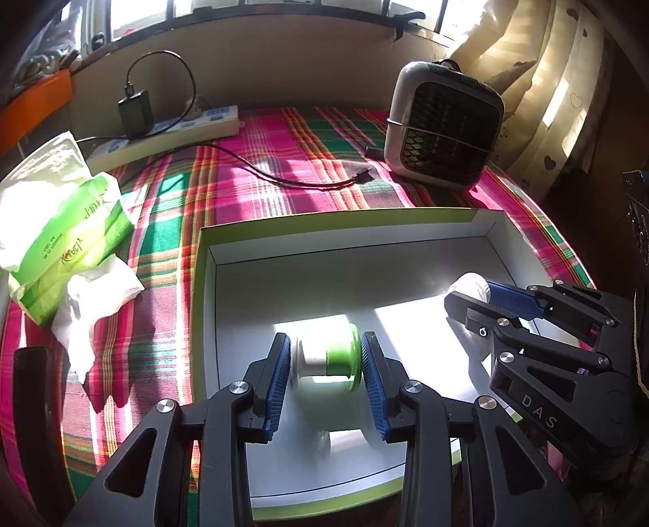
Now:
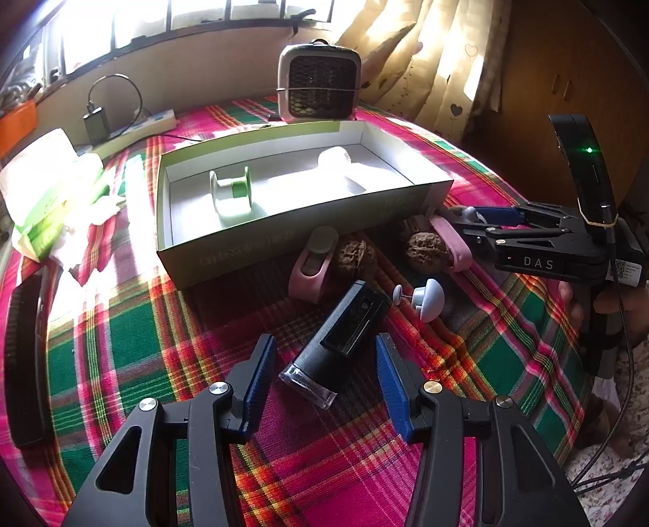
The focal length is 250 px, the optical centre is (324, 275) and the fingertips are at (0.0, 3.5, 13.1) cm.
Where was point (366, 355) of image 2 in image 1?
out of view
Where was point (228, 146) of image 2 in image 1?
[319, 228]
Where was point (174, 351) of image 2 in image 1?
out of view
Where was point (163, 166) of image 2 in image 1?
[208, 241]
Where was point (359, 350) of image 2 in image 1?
out of view
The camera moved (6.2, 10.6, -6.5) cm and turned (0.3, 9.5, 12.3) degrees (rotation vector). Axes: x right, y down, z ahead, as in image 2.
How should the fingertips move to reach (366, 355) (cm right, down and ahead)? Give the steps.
Same point in image 1: out of view, so can't triangulate
Depth: about 12.9 cm
Right of the camera: about 2.3 cm
Down from the camera: about 4.3 cm
Offset = (right, down, depth) - fingertips = (2.3, 4.3, 12.9) - (0.0, 3.5, 13.1) = (2.3, 0.8, -0.2) cm
If I closed now, would that point be between the fingertips? maybe
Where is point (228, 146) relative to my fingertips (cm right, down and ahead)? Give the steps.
Same point in image 1: (319, 228)
Lens distortion: too large to triangulate
Depth: about 21.5 cm
Right of the camera: about -9.7 cm
Down from the camera: about -13.1 cm
Offset = (right, down, depth) - fingertips = (-9.7, -13.1, 21.5) - (0.0, 3.5, 13.1) = (-9.7, -16.6, 8.4) cm
If I closed now, would that point be between the fingertips? no
